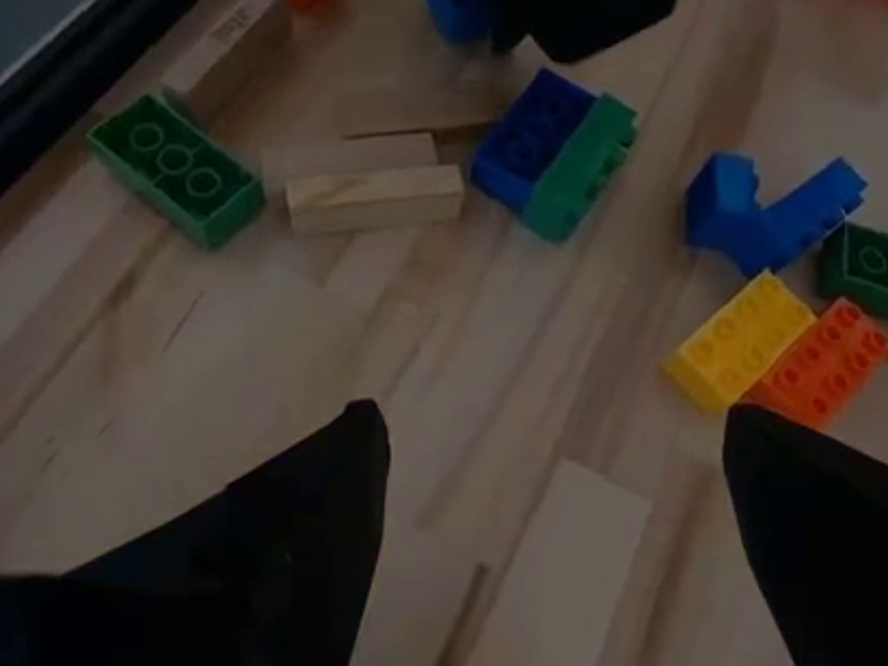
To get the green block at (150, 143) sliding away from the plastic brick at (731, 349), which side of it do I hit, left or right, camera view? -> right
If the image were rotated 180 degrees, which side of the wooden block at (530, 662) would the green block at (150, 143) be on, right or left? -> right
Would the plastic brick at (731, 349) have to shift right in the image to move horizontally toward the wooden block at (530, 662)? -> no
